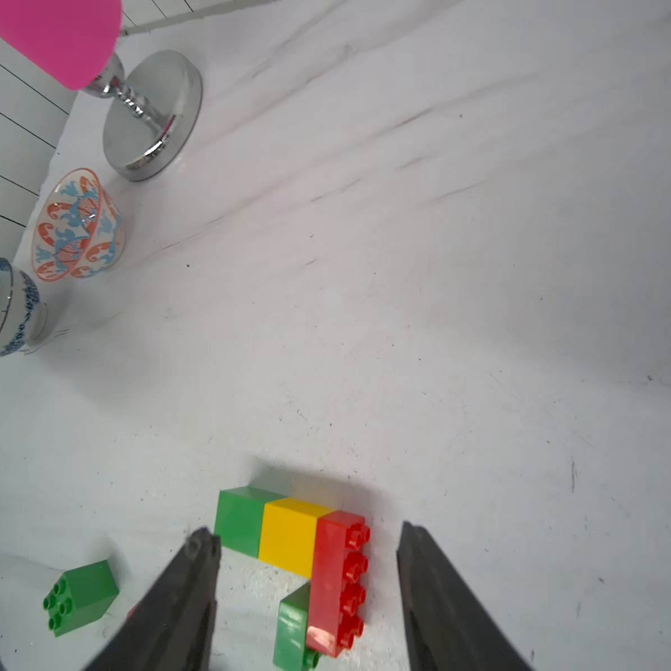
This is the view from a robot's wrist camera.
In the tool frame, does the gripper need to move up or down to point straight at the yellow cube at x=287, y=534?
You'd move down.
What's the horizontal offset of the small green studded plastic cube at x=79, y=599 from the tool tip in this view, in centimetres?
It's 18.8 centimeters left.
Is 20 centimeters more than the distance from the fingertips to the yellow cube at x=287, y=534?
Yes
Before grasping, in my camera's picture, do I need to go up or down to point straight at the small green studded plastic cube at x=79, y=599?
Down, as the camera sees it.
